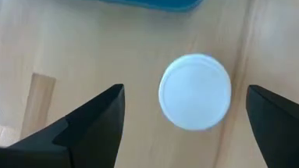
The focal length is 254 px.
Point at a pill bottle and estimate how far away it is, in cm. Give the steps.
Location: (194, 92)
Opposite edges: (194, 54), (194, 130)
Size in pixels = 130 - 54 = 76 px
Actual size: about 3.8 cm
Depth = focal length * actual size / size in pixels = 254 * 3.8 / 76 = 12.7 cm
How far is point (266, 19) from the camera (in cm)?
18.8
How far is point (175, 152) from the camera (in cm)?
19.8
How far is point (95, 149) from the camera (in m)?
0.07
